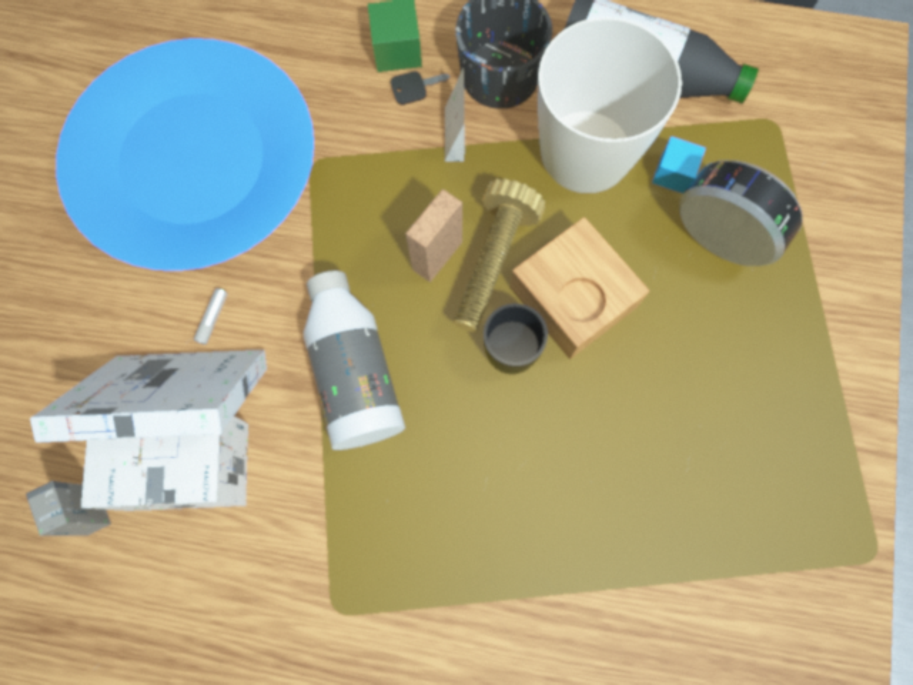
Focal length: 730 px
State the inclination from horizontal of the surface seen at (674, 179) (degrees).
89

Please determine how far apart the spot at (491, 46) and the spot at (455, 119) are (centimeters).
10.0

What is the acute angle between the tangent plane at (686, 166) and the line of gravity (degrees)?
89

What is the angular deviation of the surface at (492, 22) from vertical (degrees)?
4

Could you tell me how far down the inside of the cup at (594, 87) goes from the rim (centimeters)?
10.0

